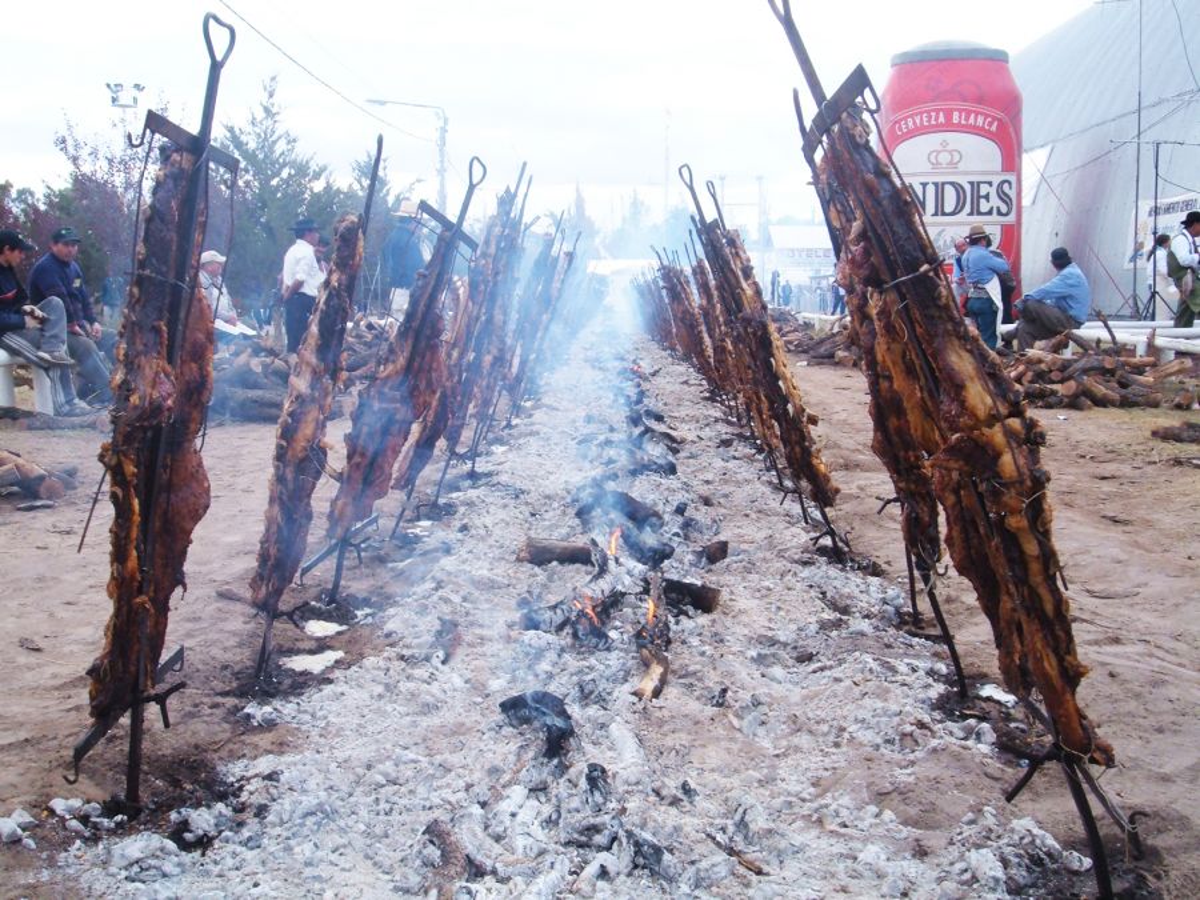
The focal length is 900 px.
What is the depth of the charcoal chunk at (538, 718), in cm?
360.7
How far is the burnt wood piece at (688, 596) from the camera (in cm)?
510.5
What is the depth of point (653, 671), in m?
4.137
